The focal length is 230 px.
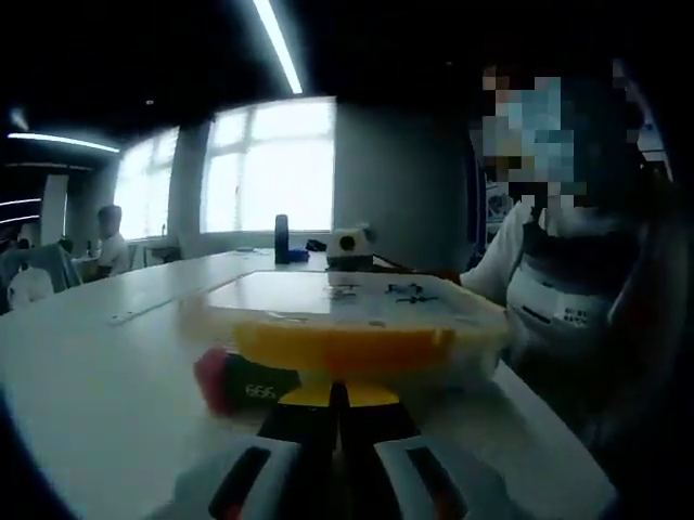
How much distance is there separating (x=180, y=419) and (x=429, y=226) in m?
2.646

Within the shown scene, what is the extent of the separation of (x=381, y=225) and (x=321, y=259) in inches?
56.60

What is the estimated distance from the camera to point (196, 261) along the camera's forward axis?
1.068 m

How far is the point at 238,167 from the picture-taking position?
8.066ft

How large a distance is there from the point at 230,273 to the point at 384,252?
1985 millimetres

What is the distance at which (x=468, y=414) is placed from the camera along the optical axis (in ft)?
0.476

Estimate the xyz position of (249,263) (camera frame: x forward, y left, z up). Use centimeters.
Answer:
(100.2, 43.5, 5.4)

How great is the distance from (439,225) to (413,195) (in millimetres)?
453

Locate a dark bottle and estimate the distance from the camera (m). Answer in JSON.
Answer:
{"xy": [282, 238], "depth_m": 1.004}

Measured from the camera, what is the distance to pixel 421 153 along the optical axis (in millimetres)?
2290

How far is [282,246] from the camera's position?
101.0cm

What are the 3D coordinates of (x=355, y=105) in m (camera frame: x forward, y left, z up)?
(2.239, -0.132, 2.061)

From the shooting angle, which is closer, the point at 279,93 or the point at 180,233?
the point at 279,93

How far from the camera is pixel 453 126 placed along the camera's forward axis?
2168mm

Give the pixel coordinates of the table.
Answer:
(98,368)

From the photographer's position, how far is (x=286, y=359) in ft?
0.364

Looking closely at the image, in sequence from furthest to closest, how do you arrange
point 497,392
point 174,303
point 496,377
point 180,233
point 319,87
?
point 180,233
point 319,87
point 174,303
point 496,377
point 497,392

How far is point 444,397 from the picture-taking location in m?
0.171

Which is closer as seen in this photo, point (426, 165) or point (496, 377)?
point (496, 377)
